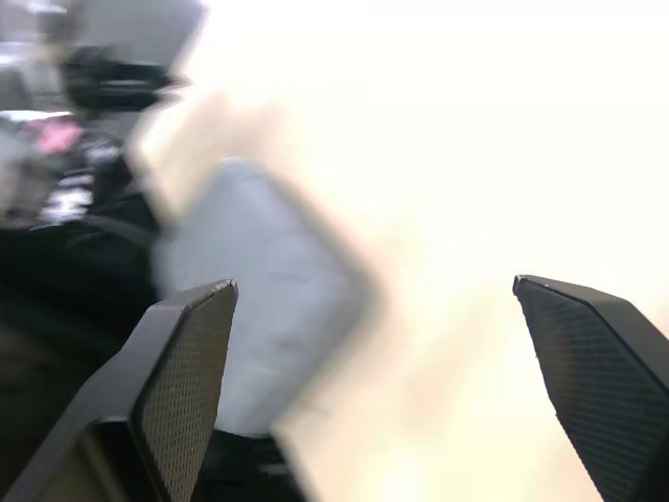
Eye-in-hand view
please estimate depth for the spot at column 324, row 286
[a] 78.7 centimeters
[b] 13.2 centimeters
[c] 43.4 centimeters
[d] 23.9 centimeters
[d] 23.9 centimeters
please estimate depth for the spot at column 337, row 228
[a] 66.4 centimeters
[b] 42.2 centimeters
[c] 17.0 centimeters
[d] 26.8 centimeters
[d] 26.8 centimeters
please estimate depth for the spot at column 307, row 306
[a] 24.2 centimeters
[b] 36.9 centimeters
[a] 24.2 centimeters
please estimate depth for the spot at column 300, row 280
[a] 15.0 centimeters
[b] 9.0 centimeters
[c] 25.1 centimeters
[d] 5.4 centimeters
[c] 25.1 centimeters
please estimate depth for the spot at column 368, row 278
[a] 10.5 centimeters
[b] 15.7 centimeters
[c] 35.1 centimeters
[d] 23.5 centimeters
[d] 23.5 centimeters
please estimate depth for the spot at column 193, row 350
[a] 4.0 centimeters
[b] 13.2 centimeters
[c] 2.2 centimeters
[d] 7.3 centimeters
[d] 7.3 centimeters
